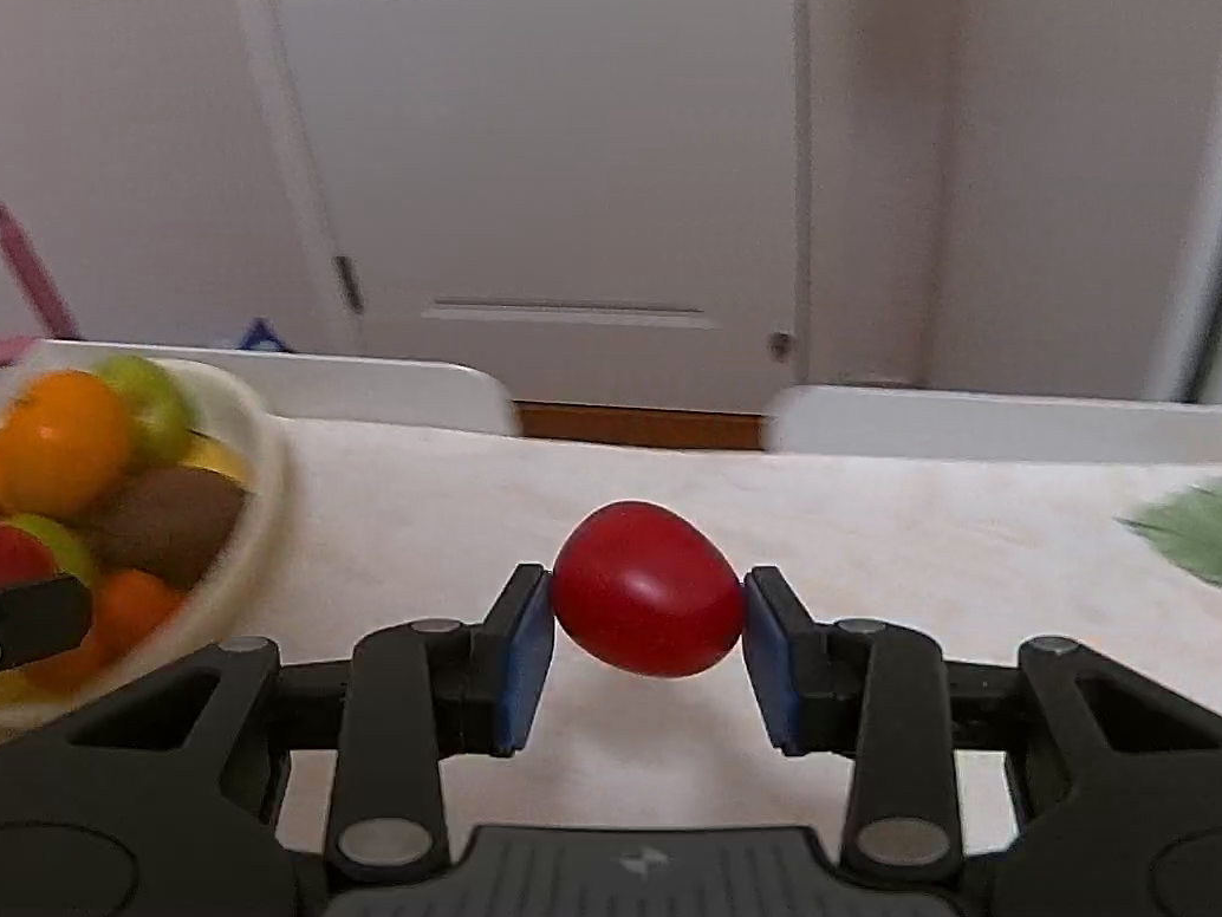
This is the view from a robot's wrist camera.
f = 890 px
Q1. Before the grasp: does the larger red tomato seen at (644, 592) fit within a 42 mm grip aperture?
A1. Yes.

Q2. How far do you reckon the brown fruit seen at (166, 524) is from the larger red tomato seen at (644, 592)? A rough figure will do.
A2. My estimate is 230 mm.

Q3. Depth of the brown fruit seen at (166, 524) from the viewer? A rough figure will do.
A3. Somewhere near 282 mm.

